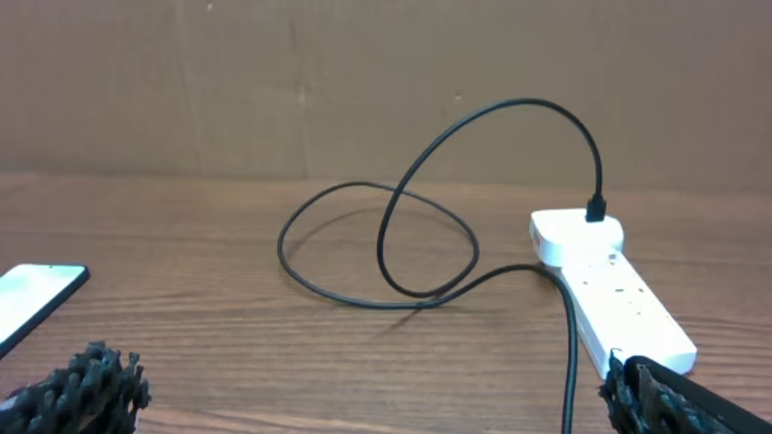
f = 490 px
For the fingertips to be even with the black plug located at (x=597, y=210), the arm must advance 30 centimetres.
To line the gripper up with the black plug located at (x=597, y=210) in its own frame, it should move 18 centimetres right and 11 centimetres down.
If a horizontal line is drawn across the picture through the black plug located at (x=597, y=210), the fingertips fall below it.
